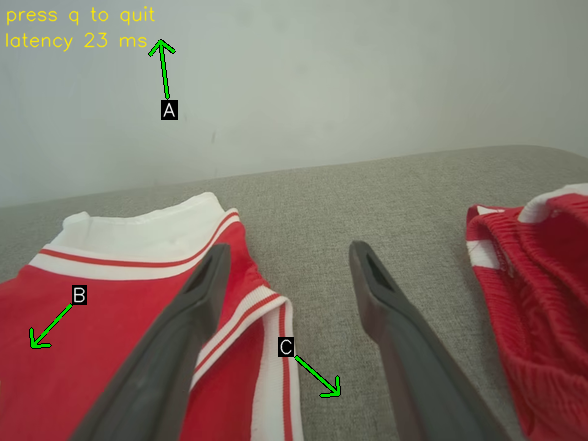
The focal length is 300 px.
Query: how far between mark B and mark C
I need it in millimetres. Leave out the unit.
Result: 140
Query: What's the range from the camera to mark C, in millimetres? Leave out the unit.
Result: 120
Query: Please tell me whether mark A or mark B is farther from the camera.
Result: mark A
